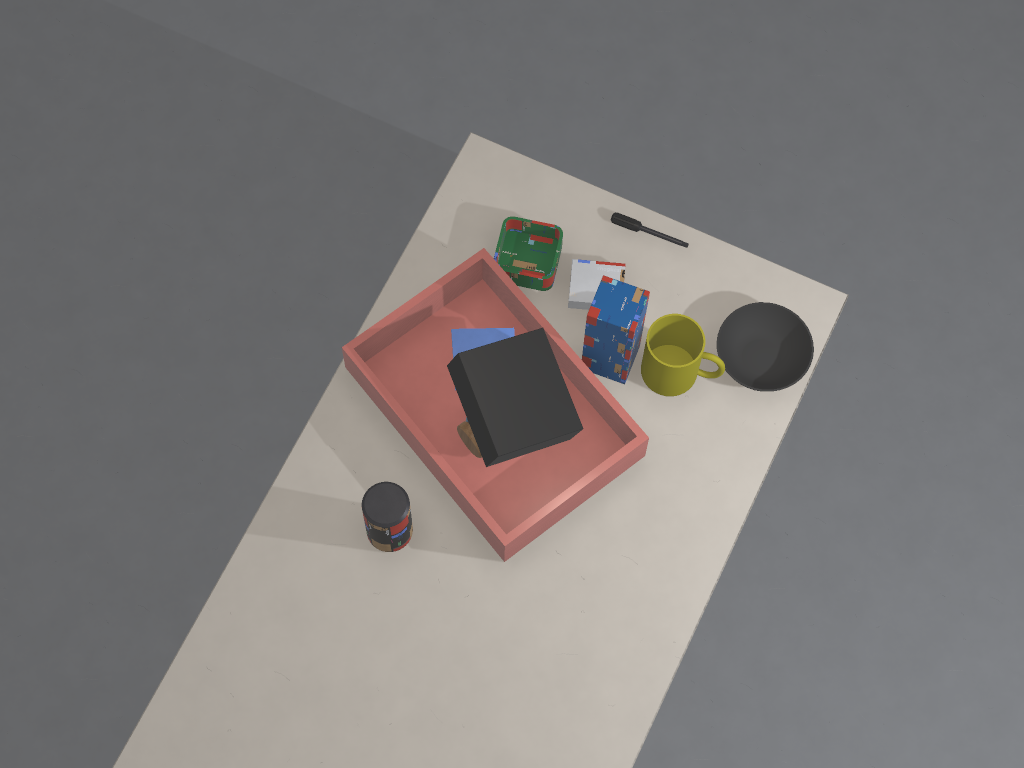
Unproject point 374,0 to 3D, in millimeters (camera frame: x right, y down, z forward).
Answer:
(-280, -780, 3842)

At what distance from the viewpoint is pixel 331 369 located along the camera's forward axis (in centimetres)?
353.3

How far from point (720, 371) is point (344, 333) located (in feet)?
3.418

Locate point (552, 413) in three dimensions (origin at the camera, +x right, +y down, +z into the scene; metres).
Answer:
(0.057, 0.041, 2.646)

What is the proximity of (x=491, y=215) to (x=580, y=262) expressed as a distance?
165mm

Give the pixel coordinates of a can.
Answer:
(387, 516)

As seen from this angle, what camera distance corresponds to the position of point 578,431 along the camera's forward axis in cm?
266.0

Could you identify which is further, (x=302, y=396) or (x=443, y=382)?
(x=302, y=396)

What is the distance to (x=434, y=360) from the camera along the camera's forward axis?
109.90 inches

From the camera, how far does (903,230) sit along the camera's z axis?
3.657 m

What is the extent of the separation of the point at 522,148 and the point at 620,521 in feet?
3.991

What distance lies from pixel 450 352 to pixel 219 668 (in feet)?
1.873

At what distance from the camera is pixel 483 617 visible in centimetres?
264.7

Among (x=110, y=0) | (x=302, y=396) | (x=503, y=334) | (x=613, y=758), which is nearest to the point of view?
(x=613, y=758)

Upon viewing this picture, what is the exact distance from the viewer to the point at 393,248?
3.630 metres

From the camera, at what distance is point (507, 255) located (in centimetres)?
285.8

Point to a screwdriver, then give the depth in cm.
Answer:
(639,226), 286.5 cm

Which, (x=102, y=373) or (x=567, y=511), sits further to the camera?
(x=102, y=373)

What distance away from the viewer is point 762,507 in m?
3.439
